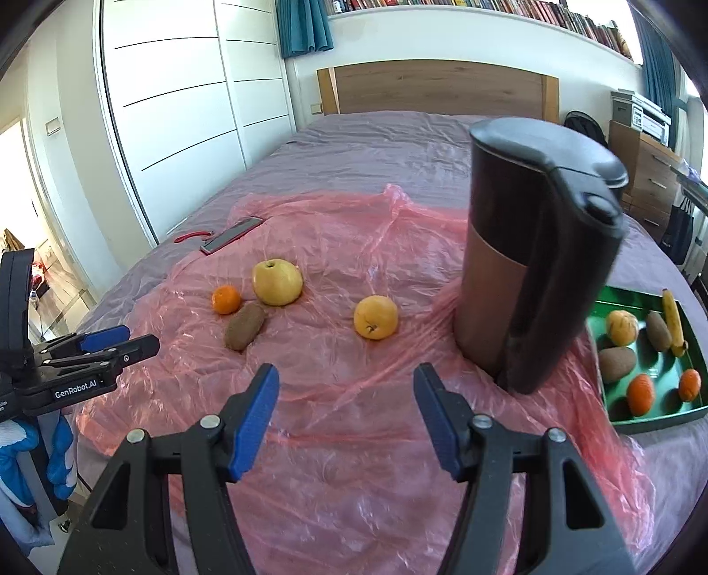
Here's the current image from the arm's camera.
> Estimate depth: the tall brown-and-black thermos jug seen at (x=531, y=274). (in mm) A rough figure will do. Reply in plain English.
The scene depth at the tall brown-and-black thermos jug seen at (x=531, y=274) is 153 millimeters.
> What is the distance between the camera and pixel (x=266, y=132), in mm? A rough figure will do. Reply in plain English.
The scene depth at pixel (x=266, y=132) is 1393 millimeters.
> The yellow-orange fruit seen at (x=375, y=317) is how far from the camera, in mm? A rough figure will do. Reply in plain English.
The yellow-orange fruit seen at (x=375, y=317) appears at a camera distance of 300 millimeters.
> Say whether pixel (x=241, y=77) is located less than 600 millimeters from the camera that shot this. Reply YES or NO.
NO
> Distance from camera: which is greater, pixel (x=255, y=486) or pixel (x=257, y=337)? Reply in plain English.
When pixel (x=255, y=486) and pixel (x=257, y=337) are compared by camera distance, the farther is pixel (x=257, y=337).
